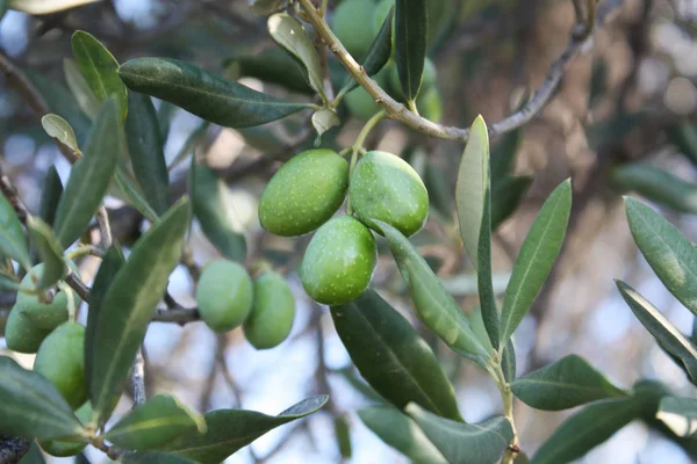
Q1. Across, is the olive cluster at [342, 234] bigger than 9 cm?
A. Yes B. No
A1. B.

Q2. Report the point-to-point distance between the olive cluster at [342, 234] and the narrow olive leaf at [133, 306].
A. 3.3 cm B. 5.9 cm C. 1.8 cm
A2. B.

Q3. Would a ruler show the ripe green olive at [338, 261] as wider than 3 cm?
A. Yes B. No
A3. B.

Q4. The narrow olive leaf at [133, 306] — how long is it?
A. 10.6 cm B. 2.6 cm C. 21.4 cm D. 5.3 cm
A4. D.

